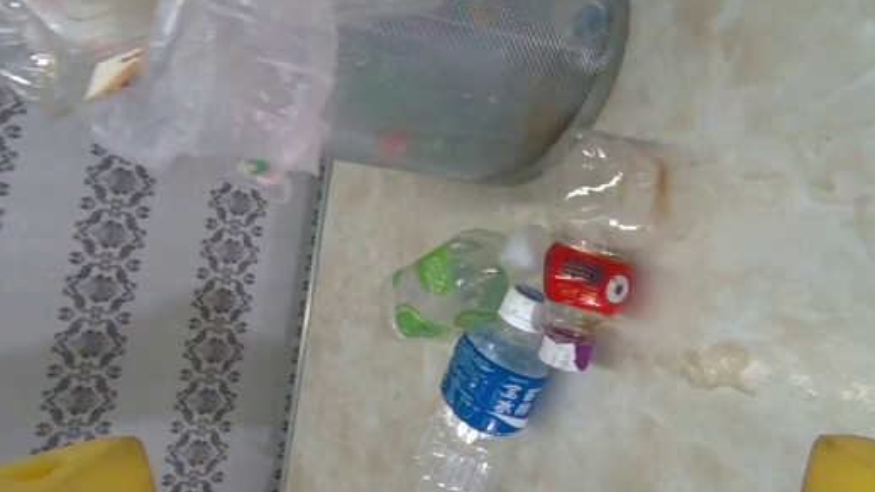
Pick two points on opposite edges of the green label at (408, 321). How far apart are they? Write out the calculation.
Actual span ≈ 3.6 cm
Endpoints: (394, 312), (434, 337)
Span in the image = √((434 - 394)² + (337 - 312)²) = 47 px
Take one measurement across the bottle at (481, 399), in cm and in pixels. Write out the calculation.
Actual span ≈ 6.0 cm
Endpoints: (442, 380), (525, 420)
Span in the image = √((525 - 442)² + (420 - 380)²) = 92 px
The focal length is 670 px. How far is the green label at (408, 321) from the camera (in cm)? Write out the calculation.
Distance = focal length · actual span / span in the image = 670 · 3.6 / 47 = 51.3 cm
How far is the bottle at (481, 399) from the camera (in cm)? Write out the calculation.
Distance = focal length · actual span / span in the image = 670 · 6.0 / 92 = 43.7 cm
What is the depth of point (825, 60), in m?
0.341
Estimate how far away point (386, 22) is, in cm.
34.2
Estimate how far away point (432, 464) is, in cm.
45.1
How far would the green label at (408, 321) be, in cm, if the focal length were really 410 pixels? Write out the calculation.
Distance = focal length · actual span / span in the image = 410 · 3.6 / 47 = 31.4 cm
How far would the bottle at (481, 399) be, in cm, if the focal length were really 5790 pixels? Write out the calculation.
Distance = focal length · actual span / span in the image = 5790 · 6.0 / 92 = 377.6 cm
